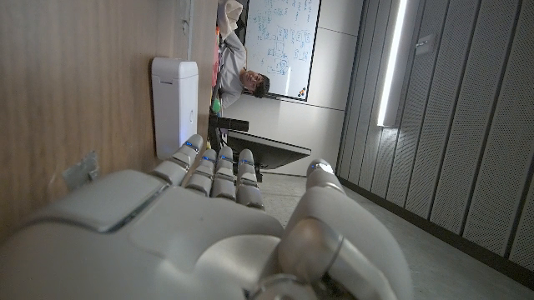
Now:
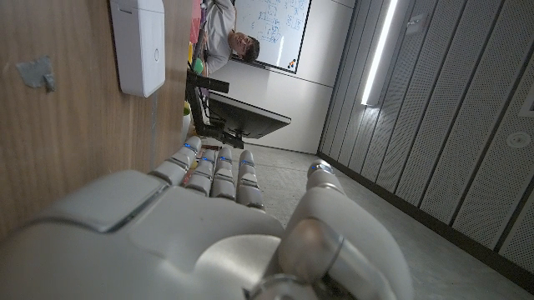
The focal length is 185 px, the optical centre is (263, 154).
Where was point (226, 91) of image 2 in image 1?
[246, 129]
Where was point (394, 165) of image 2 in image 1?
[423, 188]
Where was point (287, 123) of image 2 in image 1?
[307, 155]
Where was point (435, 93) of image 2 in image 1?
[459, 110]
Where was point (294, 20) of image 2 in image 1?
[301, 52]
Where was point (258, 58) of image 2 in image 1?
[268, 91]
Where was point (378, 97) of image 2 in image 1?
[395, 117]
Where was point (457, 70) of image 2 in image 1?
[480, 85]
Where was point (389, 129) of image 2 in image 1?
[411, 149]
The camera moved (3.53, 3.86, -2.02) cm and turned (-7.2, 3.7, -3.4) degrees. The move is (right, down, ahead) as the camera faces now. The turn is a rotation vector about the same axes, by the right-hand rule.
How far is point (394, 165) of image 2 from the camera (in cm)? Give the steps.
In image 1: (423, 188)
Lens distortion: small
Without the rotation = (423, 188) rotated by (7.2, -3.7, 3.4) degrees = (399, 172)
Parallax in y = 172 - 165 = 7 px, too small to triangulate
Depth ~ 150.2 cm
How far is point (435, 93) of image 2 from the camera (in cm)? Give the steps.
In image 1: (459, 110)
Lens distortion: small
Without the rotation = (459, 110) rotated by (7.2, -3.7, 3.4) degrees = (444, 99)
Parallax in x = 444 - 435 = 9 px, too small to triangulate
Depth ~ 127.0 cm
